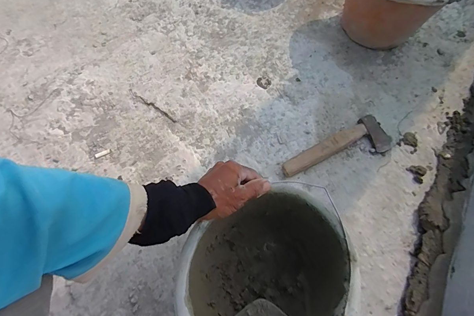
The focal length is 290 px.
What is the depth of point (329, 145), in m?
0.65
